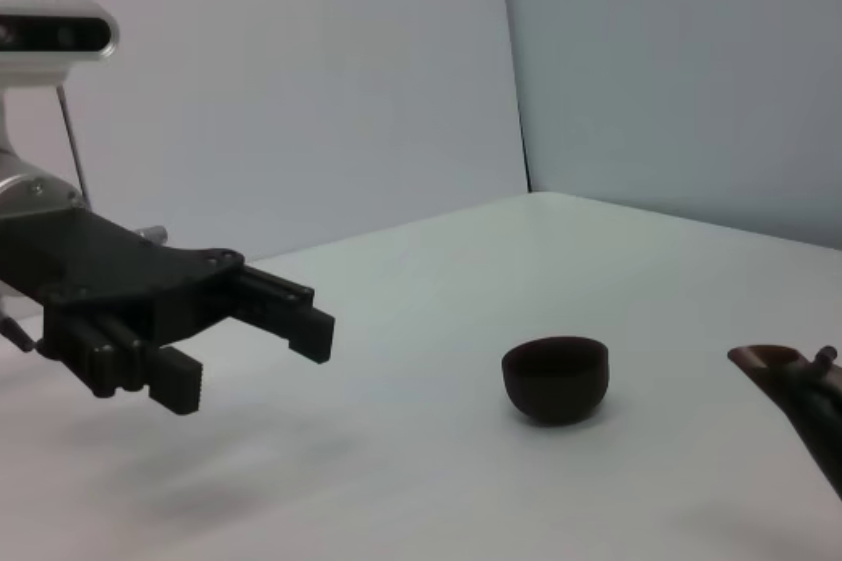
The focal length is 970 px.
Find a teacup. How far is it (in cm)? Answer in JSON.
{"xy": [557, 378], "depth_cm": 44.7}
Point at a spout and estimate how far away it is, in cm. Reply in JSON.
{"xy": [804, 378], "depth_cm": 25.2}
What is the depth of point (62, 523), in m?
0.423
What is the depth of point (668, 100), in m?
0.777
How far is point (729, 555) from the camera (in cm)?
34.0
